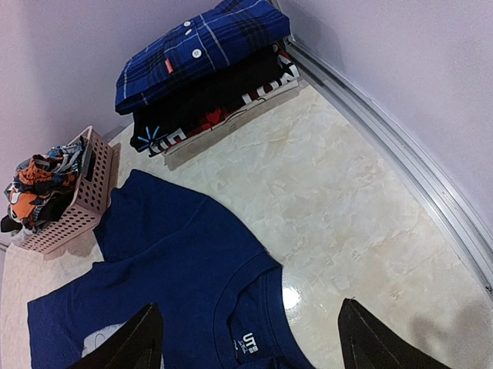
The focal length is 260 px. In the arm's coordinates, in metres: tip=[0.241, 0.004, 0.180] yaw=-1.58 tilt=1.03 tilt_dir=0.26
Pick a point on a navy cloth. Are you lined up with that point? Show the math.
Navy cloth: at (221, 36)
Going straight down, the gripper lands at: (322, 318)
Offset right in the image ≈ -0.054 m
Offset up in the image ≈ 0.333 m
Image right, in the arm's axes = (cos(yaw), sin(yaw)) = (cos(-1.58), sin(-1.58)) = (-0.009, -1.000)
Image up, in the arm's axes = (-sin(yaw), cos(yaw)) = (1.000, -0.009)
Move = offset right × image right + offset up × image up = -0.054 × (-0.009, -1.000) + 0.333 × (1.000, -0.009) = (0.333, 0.051) m
Target = tip + move = (0.241, 0.004) + (0.333, 0.051) = (0.574, 0.055) m
Length of the move = √(0.333² + 0.051²) = 0.337 m
Lined up (within 0.02 m)? 0.337 ≥ 0.02, so no
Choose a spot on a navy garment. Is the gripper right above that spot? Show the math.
Navy garment: at (179, 253)
Going straight down, the gripper lands at: (322, 318)
Offset right in the image ≈ -0.177 m
Offset up in the image ≈ 0.091 m
Image right, in the arm's axes = (cos(yaw), sin(yaw)) = (cos(-1.58), sin(-1.58)) = (-0.009, -1.000)
Image up, in the arm's axes = (-sin(yaw), cos(yaw)) = (1.000, -0.009)
Move = offset right × image right + offset up × image up = -0.177 × (-0.009, -1.000) + 0.091 × (1.000, -0.009) = (0.093, 0.176) m
Target = tip + move = (0.241, 0.004) + (0.093, 0.176) = (0.334, 0.180) m
Length of the move = √(0.093² + 0.176²) = 0.199 m
Lined up (within 0.02 m)? 0.199 ≥ 0.02, so no
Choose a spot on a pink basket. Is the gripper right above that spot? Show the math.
Pink basket: at (81, 217)
Going straight down, the gripper lands at: (322, 318)
Offset right in the image ≈ -0.398 m
Offset up in the image ≈ 0.165 m
Image right, in the arm's axes = (cos(yaw), sin(yaw)) = (cos(-1.58), sin(-1.58)) = (-0.009, -1.000)
Image up, in the arm's axes = (-sin(yaw), cos(yaw)) = (1.000, -0.009)
Move = offset right × image right + offset up × image up = -0.398 × (-0.009, -1.000) + 0.165 × (1.000, -0.009) = (0.169, 0.397) m
Target = tip + move = (0.241, 0.004) + (0.169, 0.397) = (0.410, 0.401) m
Length of the move = √(0.169² + 0.397²) = 0.431 m
Lined up (within 0.02 m)? 0.431 ≥ 0.02, so no
